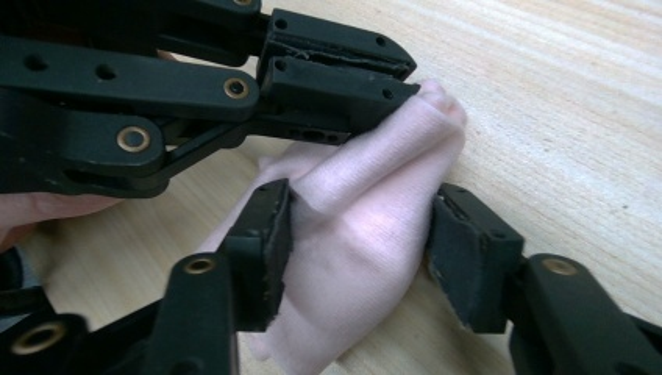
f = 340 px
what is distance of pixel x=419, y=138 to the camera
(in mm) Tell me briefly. The distance between the lens and pixel x=419, y=138 is 78 millimeters.
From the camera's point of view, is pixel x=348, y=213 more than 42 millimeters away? yes
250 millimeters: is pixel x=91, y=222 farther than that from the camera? no
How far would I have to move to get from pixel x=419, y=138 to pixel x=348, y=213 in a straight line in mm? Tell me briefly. Measured in 3D, the distance from pixel x=419, y=138 to pixel x=348, y=213 is 25 millimeters.
